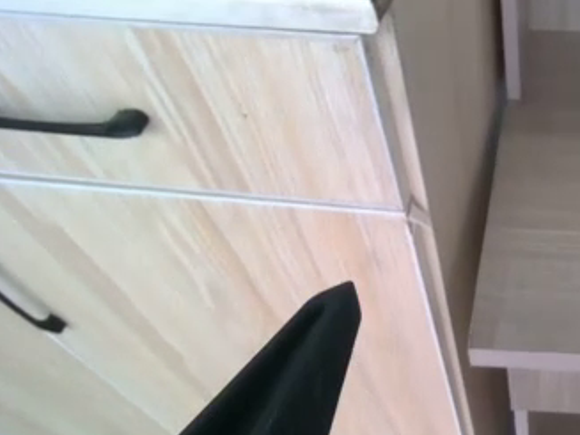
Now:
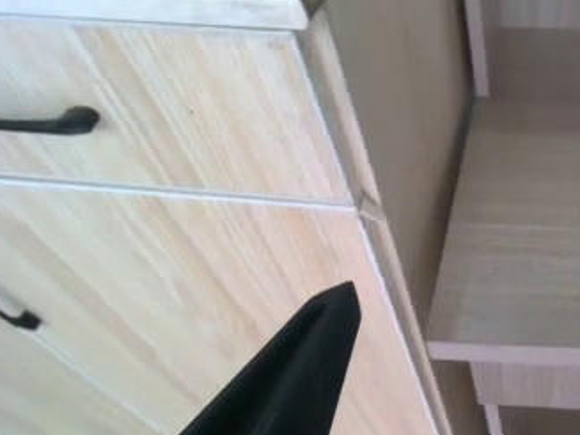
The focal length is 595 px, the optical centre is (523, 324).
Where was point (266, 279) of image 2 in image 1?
[305, 285]
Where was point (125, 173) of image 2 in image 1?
[169, 176]
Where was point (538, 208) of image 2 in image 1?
[575, 213]
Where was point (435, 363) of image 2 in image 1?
[469, 368]
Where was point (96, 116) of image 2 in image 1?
[146, 119]
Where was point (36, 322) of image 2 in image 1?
[61, 325]
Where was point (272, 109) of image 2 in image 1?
[329, 113]
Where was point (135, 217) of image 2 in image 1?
[175, 221]
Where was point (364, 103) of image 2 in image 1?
[418, 108]
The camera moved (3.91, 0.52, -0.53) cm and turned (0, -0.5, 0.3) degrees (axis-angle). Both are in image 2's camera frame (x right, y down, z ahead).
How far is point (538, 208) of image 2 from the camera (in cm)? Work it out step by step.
Same point in image 1: (575, 213)
Lens distortion: small
With the camera's turn undone = (575, 213) rotated by (0, 0.5, -0.3) degrees = (580, 213)
Disparity in x = 580 - 538 = 42 px
Pixels from centre = 580 - 523 = 57 px
Depth = (focal length · move right - pixels from centre · move ahead) / disparity = (595 · 3.91 - 57 · (-0.53)) / 42 = (2326.45 - (-30.21)) / 42 = 2356.66 / 42 = 56.1 cm
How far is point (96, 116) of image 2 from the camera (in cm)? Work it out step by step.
Same point in image 1: (146, 119)
Lens distortion: small
With the camera's turn undone = (146, 119) rotated by (0, 0.5, -0.3) degrees = (152, 122)
Disparity in x = 152 - 96 = 56 px
Pixels from centre = 152 - 523 = -371 px
Depth = (focal length · move right - pixels from centre · move ahead) / disparity = (595 · 3.91 - (-371) · (-0.53)) / 56 = (2326.45 - 196.63) / 56 = 2129.82 / 56 = 38.0 cm
